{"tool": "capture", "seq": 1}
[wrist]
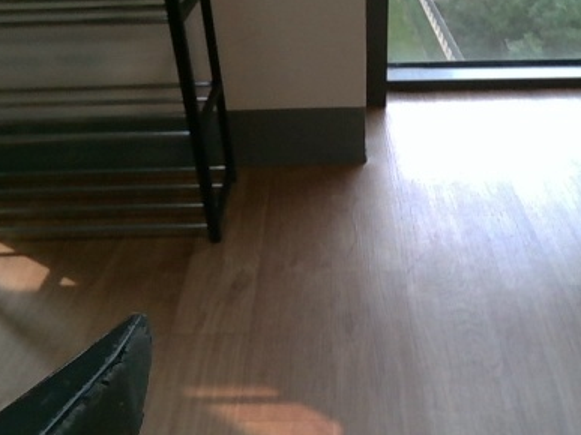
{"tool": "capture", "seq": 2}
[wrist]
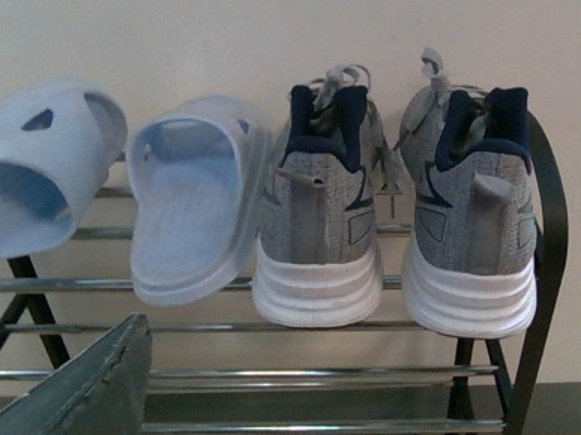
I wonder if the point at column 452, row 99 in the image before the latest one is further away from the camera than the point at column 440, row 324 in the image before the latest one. Yes
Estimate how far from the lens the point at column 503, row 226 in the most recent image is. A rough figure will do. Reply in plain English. Looking through the camera, the point at column 503, row 226 in the most recent image is about 30 centimetres away.
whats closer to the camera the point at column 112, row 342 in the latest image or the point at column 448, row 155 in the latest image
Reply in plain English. Between the point at column 112, row 342 in the latest image and the point at column 448, row 155 in the latest image, the one that comes first in depth is the point at column 112, row 342 in the latest image.
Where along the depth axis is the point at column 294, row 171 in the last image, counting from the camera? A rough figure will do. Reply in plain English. The point at column 294, row 171 in the last image lies at roughly 32 centimetres from the camera.
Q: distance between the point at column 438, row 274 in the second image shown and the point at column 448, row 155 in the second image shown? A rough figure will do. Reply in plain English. The segment joining the point at column 438, row 274 in the second image shown and the point at column 448, row 155 in the second image shown has a length of 6 centimetres.
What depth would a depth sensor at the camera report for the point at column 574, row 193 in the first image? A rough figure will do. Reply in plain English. The point at column 574, row 193 in the first image lies at roughly 101 centimetres from the camera.
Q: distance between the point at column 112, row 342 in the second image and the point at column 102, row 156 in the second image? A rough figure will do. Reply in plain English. Taking depth into account, the point at column 112, row 342 in the second image and the point at column 102, row 156 in the second image are 34 centimetres apart.
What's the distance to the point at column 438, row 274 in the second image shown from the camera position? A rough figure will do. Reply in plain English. The point at column 438, row 274 in the second image shown lies at roughly 32 centimetres from the camera.
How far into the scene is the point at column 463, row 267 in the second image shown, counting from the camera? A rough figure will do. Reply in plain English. The point at column 463, row 267 in the second image shown has a depth from the camera of 31 centimetres.
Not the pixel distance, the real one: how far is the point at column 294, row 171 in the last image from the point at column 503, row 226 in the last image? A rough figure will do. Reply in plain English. The point at column 294, row 171 in the last image and the point at column 503, row 226 in the last image sit about 11 centimetres from each other.
